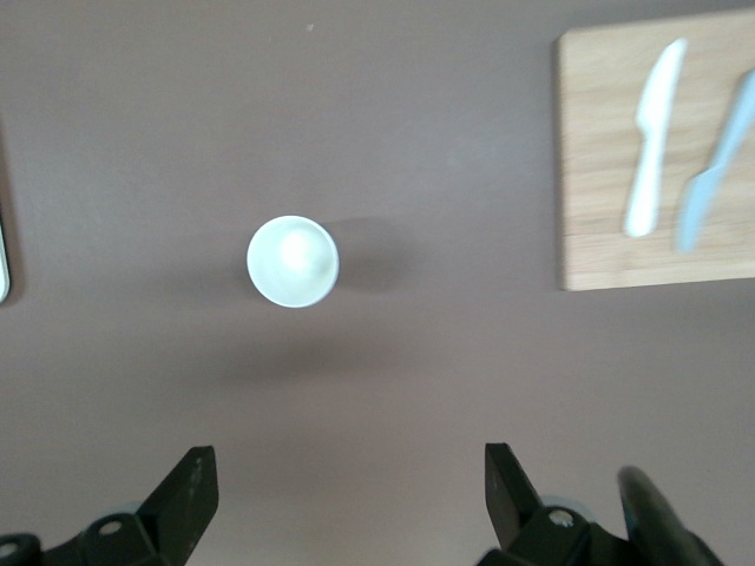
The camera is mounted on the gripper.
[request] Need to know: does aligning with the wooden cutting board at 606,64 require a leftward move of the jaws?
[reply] No
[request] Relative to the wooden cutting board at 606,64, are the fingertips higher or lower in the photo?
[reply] Lower
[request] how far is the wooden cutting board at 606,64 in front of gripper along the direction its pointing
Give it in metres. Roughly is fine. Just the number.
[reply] 0.27
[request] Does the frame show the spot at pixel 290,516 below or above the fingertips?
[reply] Below
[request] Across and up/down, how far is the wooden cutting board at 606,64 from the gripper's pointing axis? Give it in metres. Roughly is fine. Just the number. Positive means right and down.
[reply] (0.22, -0.23)
